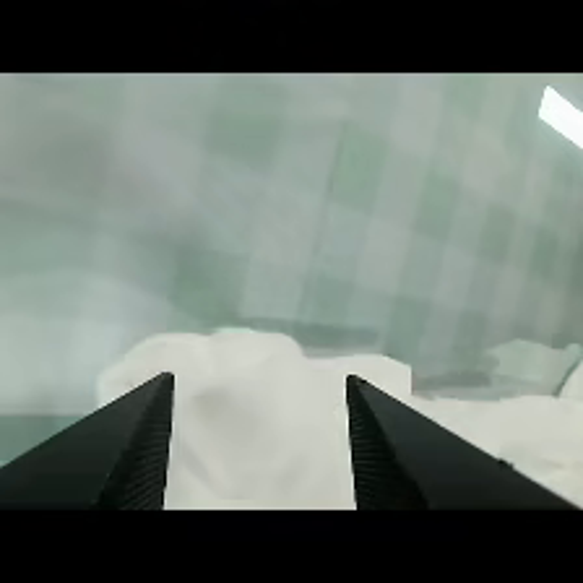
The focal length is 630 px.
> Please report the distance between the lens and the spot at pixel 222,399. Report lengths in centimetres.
29.5
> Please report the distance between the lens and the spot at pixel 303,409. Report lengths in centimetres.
33.2
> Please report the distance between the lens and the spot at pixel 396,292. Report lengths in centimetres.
37.3
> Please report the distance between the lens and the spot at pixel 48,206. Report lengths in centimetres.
22.6
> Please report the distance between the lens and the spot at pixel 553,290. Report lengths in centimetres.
50.7
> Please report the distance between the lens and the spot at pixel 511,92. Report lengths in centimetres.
40.9
